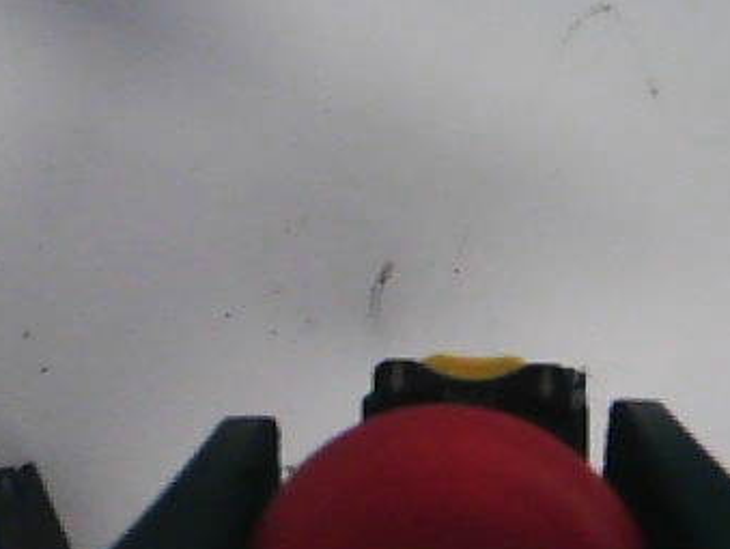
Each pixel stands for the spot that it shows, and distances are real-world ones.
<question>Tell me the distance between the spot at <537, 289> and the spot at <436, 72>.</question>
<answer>5.9 centimeters</answer>
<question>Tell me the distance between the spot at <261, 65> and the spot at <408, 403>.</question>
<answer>18.2 centimeters</answer>
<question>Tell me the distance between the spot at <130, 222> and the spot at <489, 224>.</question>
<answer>9.1 centimeters</answer>
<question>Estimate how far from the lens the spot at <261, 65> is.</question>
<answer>26.6 centimeters</answer>
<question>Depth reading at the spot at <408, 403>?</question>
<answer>9.9 centimeters</answer>
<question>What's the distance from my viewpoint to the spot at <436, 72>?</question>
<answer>25.7 centimeters</answer>
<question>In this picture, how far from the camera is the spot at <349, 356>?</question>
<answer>26.2 centimeters</answer>
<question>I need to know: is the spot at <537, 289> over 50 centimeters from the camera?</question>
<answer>no</answer>
